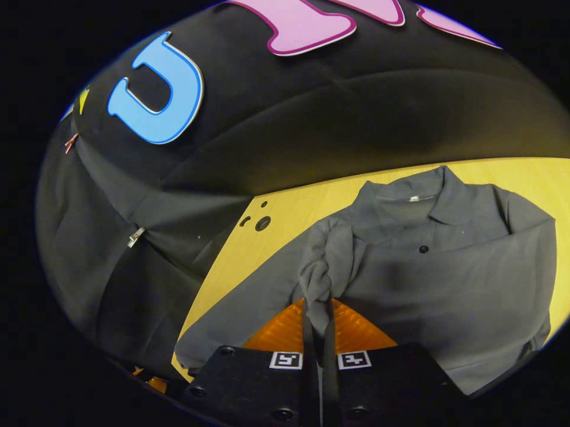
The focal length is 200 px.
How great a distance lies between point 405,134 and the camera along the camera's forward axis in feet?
0.828

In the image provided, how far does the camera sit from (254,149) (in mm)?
388

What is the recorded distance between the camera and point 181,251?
2.438 ft

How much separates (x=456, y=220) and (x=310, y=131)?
300mm

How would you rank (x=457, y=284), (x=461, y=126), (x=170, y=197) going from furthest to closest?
(x=170, y=197), (x=461, y=126), (x=457, y=284)

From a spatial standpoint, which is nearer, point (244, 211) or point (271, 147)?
point (271, 147)

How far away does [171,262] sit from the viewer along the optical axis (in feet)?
2.402

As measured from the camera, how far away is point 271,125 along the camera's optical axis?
0.308m

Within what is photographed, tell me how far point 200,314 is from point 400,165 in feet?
2.010

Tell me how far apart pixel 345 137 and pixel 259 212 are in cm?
36.8

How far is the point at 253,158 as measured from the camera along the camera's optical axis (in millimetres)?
420

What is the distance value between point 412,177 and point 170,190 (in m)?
0.781

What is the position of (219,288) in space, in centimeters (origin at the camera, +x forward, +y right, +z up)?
(41.6, -16.6, -20.5)

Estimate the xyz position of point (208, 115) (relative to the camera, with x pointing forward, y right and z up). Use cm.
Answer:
(29.5, -15.2, 20.8)

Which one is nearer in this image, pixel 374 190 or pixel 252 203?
pixel 374 190

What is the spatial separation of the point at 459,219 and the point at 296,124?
32.5 cm

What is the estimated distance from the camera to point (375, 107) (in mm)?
221

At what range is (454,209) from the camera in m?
0.210

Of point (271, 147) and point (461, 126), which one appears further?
point (271, 147)

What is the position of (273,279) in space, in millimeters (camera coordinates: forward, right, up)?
(331, -24, -136)

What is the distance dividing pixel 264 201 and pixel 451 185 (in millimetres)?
525

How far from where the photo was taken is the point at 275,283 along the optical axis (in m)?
0.319

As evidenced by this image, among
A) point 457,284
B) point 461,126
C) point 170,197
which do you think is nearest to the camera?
point 457,284
